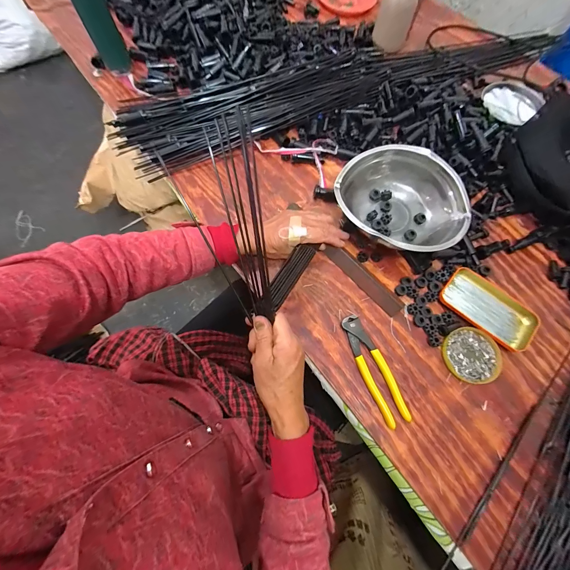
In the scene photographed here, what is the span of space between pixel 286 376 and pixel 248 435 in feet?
0.782

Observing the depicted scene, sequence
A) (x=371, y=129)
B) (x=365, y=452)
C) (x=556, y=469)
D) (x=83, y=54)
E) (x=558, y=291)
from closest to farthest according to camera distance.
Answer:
(x=556, y=469) → (x=558, y=291) → (x=371, y=129) → (x=83, y=54) → (x=365, y=452)

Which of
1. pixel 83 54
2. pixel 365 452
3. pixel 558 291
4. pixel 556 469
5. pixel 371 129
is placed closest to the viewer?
pixel 556 469

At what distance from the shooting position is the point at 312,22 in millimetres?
740

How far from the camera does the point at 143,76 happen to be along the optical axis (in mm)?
638

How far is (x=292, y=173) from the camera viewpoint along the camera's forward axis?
0.564 meters

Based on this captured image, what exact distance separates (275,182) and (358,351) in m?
0.356

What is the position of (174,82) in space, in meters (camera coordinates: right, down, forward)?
(-0.256, -0.469, 0.638)

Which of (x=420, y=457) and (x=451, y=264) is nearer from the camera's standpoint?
(x=420, y=457)

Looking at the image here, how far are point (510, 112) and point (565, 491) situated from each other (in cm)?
76.8

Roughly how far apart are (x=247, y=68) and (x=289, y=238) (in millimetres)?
471

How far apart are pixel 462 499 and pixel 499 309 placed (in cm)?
29.0

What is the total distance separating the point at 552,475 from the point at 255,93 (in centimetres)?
81.3

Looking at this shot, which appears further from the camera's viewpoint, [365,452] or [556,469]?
[365,452]

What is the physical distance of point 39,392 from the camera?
0.204 meters

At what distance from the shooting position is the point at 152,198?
38.91 inches

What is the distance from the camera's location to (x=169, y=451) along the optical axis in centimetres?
26.5

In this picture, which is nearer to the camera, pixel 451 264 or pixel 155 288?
pixel 155 288

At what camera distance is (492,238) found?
0.506 m

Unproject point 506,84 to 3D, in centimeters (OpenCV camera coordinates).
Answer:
(53.2, -48.2, 66.4)

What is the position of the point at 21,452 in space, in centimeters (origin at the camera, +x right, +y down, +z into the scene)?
(-16.3, 10.4, 17.1)

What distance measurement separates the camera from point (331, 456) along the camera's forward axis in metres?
0.523

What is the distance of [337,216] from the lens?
525 millimetres
